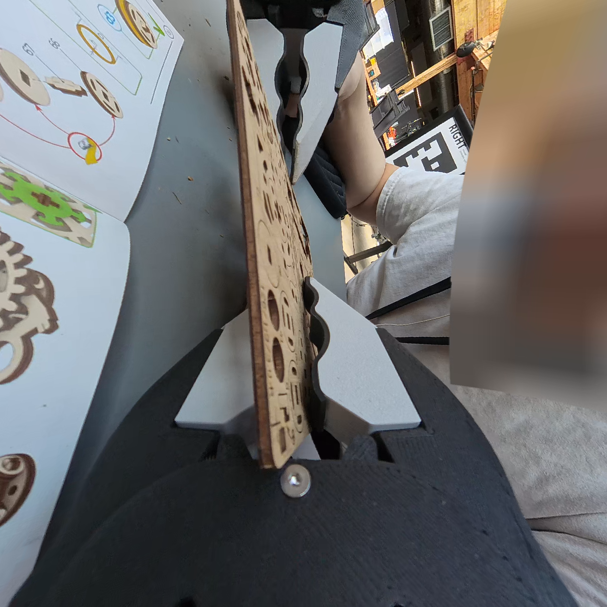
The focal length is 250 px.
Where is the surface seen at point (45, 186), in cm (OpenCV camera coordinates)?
(-8.1, -3.7, 8.0)

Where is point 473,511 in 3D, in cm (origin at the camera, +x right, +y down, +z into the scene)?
(3.2, 4.0, 4.9)

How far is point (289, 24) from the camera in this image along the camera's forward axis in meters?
0.18

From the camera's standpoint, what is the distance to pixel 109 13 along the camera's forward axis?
12.2 cm

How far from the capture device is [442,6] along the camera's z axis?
4.69m

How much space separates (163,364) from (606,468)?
30.3cm

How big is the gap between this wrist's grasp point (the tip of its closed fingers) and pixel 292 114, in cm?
19.8

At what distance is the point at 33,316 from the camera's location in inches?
2.46

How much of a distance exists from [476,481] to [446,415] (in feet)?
0.05

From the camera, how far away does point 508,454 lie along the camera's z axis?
215mm

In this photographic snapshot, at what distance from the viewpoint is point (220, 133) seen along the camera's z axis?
0.18 meters

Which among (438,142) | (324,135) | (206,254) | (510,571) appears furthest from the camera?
(438,142)

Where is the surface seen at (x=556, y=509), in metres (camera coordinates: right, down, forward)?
(0.189, 0.153, 0.190)

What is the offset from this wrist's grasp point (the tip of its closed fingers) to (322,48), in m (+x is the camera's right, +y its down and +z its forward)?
(0.013, -0.155, 0.017)

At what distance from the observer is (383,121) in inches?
94.08

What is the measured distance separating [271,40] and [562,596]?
26.1cm

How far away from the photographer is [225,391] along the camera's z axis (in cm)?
7.2

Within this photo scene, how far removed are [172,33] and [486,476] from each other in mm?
261

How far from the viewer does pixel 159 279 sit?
112 mm

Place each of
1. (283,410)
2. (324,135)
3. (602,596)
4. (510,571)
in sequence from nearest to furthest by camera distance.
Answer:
(510,571) < (283,410) < (602,596) < (324,135)

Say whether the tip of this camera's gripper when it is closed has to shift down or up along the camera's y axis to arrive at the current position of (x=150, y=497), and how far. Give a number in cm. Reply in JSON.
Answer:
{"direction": "down", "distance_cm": 5.1}

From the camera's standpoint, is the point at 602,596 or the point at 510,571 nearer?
the point at 510,571

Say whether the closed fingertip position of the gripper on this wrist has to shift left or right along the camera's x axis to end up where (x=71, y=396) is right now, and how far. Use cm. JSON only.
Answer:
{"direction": "left", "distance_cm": 5.9}

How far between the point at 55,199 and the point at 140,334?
5.0 cm

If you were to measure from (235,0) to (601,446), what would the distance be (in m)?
0.34

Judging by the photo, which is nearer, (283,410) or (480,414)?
(283,410)

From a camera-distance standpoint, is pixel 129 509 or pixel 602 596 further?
pixel 602 596
